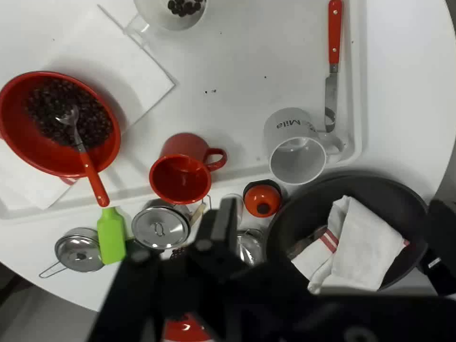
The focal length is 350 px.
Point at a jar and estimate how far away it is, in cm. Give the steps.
Pixel: (164, 17)
Edges: (141, 15), (202, 15)
Size in pixels = 202 - 141 = 61 px
Physical size ≈ 8.0 cm
Depth = focal length · physical size / size in pixels = 350 · 8.0 / 61 = 45.9 cm
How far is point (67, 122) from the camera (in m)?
0.516
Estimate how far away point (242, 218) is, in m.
0.626
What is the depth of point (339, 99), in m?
0.529
